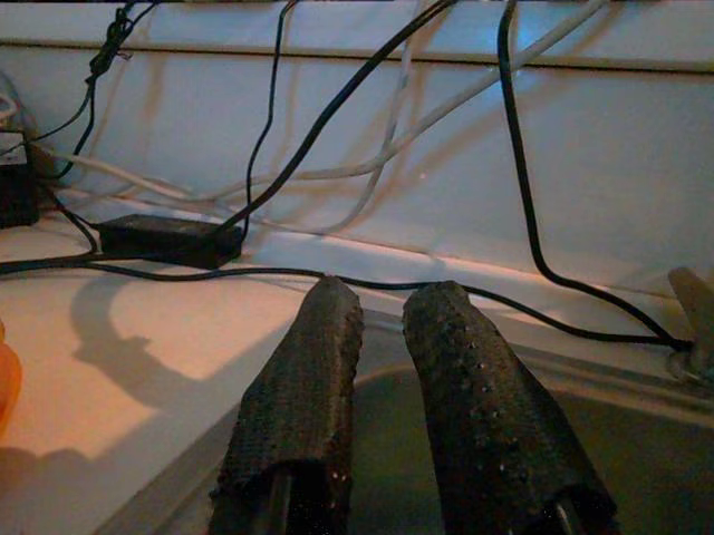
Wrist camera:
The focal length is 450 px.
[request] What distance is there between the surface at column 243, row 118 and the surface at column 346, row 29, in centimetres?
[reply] 13 centimetres
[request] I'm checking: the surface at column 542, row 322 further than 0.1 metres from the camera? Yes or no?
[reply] yes
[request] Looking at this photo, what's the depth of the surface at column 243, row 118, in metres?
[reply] 0.42 metres
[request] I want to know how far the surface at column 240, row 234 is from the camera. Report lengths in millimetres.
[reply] 443 millimetres
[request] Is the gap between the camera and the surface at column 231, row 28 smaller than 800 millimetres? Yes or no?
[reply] yes
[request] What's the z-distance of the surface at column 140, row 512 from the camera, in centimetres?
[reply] 18 centimetres
